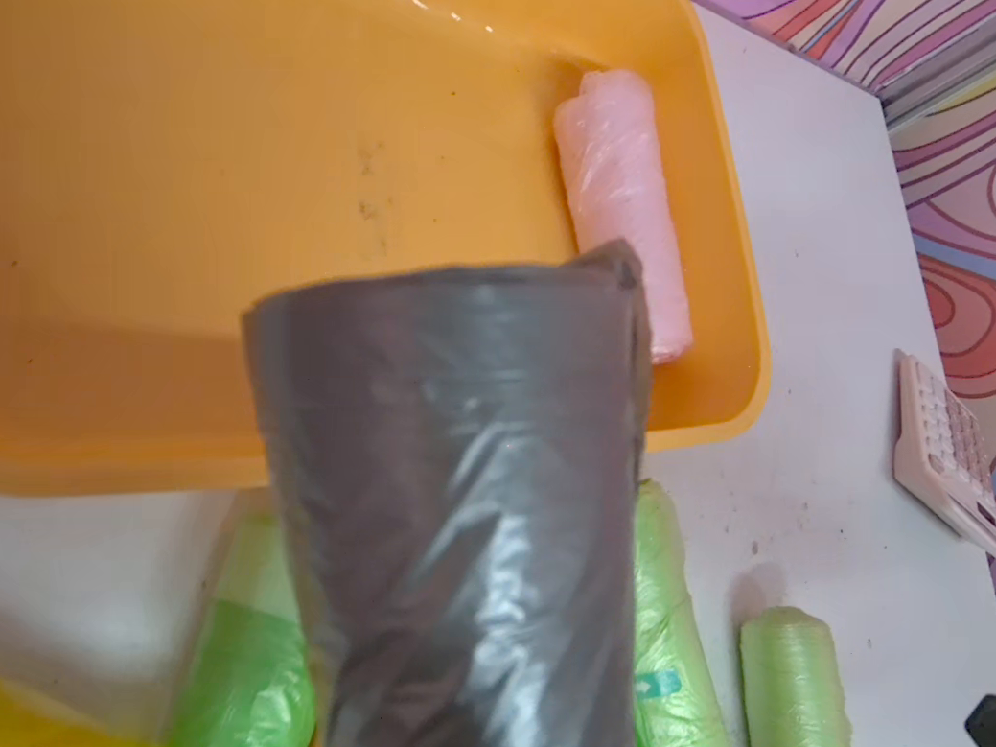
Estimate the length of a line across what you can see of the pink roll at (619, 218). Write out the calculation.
Physical span ≈ 4.9 cm
Edge pixels: (575, 226), (668, 210)
Span in the image = sqrt((668 - 575)^2 + (226 - 210)^2) = 94 px
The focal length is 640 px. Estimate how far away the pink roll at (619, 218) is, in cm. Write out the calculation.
Depth = focal length * physical span / span in the image = 640 * 4.9 / 94 = 33.4 cm
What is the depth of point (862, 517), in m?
0.465
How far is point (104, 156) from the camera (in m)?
0.237
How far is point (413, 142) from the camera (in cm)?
31.4
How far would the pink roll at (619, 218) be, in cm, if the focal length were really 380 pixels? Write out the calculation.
Depth = focal length * physical span / span in the image = 380 * 4.9 / 94 = 19.8 cm
